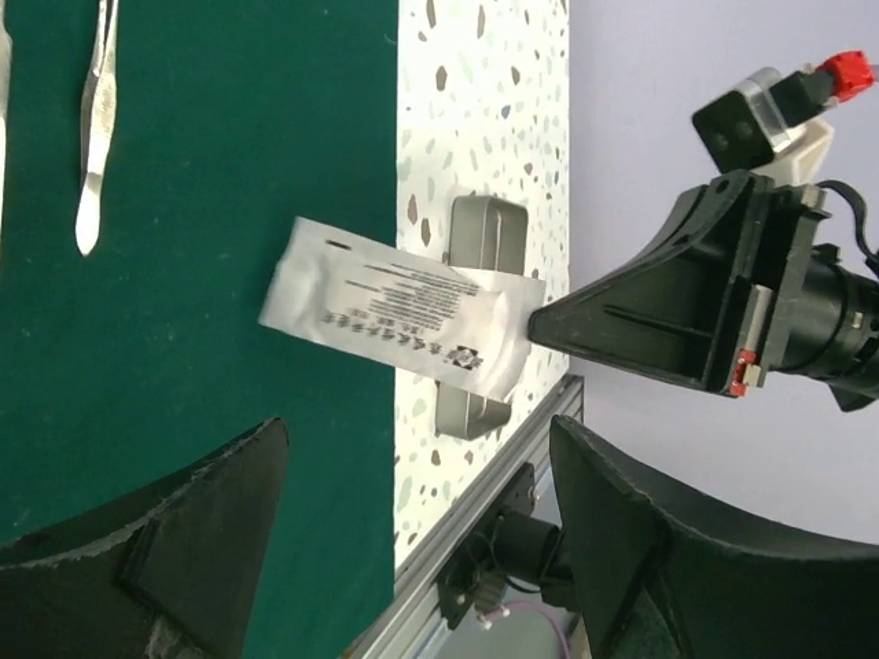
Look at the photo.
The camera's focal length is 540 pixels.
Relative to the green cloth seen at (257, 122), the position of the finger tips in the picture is lower.
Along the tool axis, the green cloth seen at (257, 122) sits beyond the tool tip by 0.169 meters.
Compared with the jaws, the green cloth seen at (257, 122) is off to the left.
